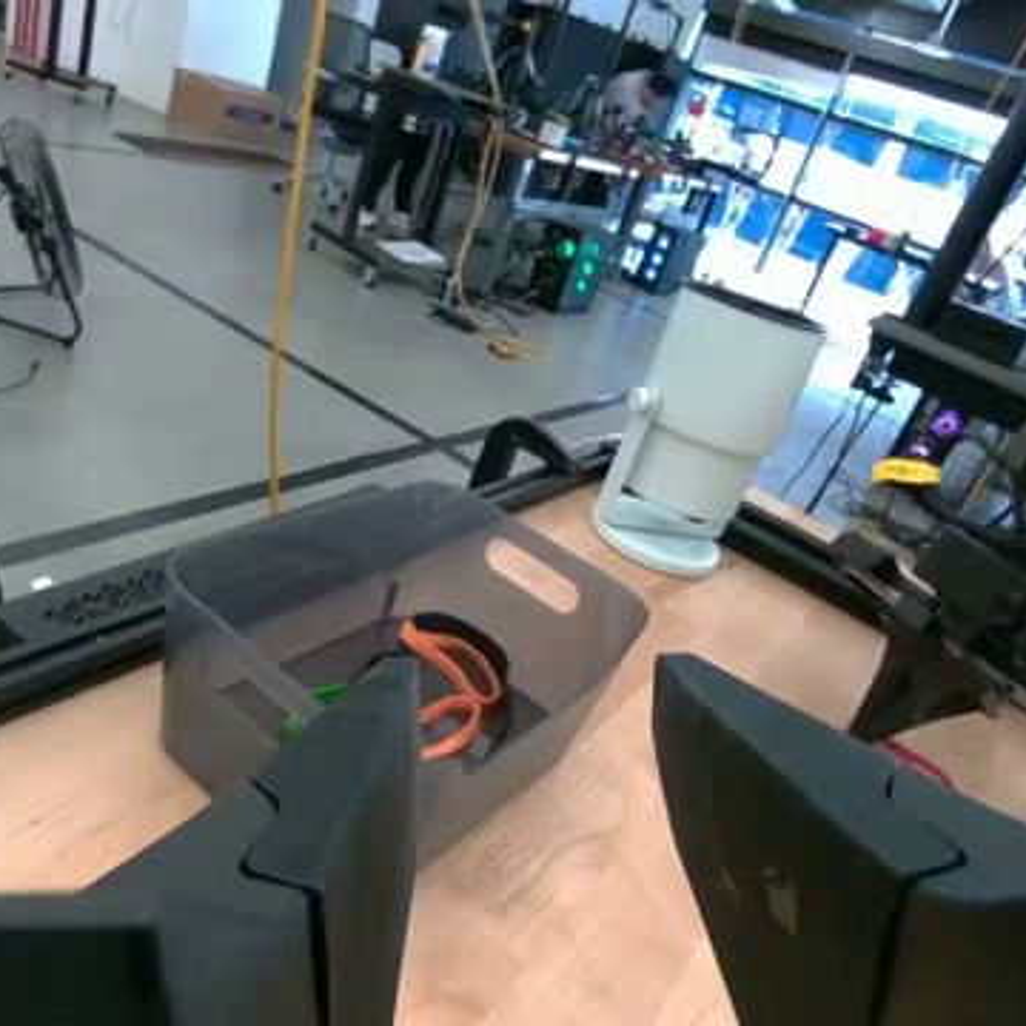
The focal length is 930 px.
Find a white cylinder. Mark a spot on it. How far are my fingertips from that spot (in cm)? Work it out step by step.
Where the fingertips would meet: at (532, 683), depth ≈ 11.0 cm
White cylinder: at (739, 346), depth ≈ 59.7 cm
Forward = object depth − fingertip depth = 59.7 − 11.0 = 48.7 cm
Right of the fingertips ≈ 18.0 cm
Down from the fingertips ≈ -13.3 cm
Straight-line distance = √(forward² + right² + down²) = √(48.7² + 18.0² + (-13.3)²) = 53.6 cm
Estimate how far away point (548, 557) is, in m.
0.467
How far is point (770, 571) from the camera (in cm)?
73.5
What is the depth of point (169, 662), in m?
0.350
